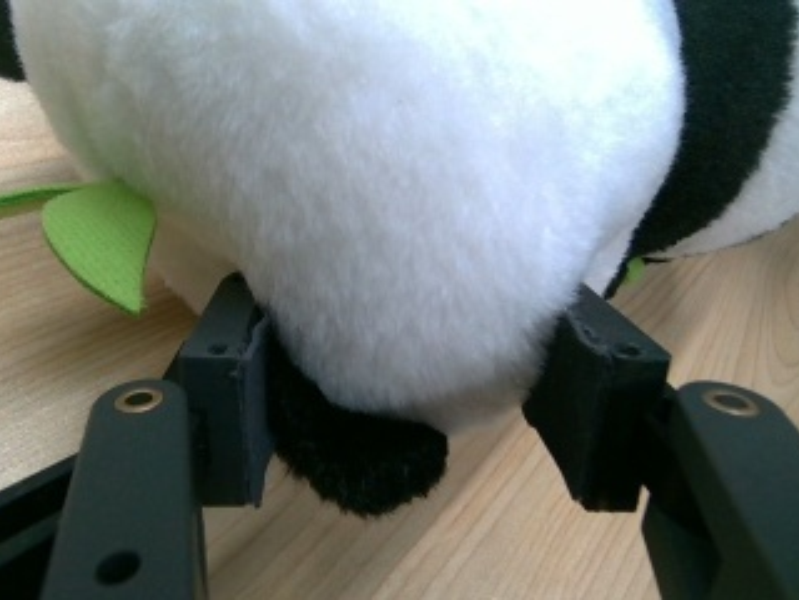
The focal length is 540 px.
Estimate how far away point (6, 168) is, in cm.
14.8
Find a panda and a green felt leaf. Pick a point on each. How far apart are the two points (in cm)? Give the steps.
Panda: at (425, 158), depth ~ 7.1 cm
Green felt leaf: at (98, 218), depth ~ 8.7 cm
Gap across the image ~ 5.0 cm
Depth gap = 8.7 - 7.1 = 1.6 cm
Straight-line distance = sqrt(gap across the image**2 + depth gap**2) = sqrt(5.0**2 + 1.6**2) = 5.2 cm
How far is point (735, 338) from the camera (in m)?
0.22
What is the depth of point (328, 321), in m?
0.08
